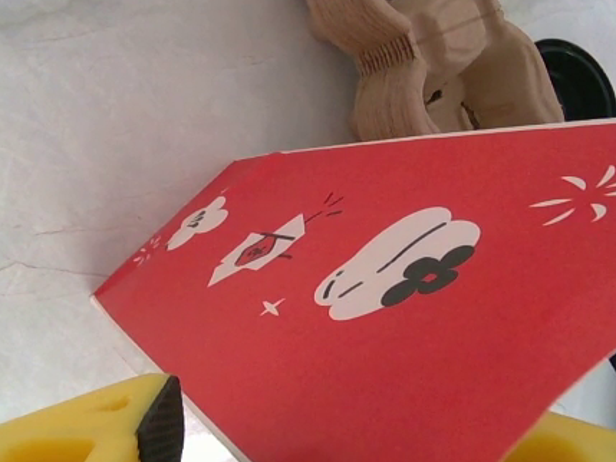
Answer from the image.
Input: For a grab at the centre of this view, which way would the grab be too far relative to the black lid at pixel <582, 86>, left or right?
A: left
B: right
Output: A
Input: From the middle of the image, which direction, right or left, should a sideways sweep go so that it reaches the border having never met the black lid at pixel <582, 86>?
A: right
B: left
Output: B
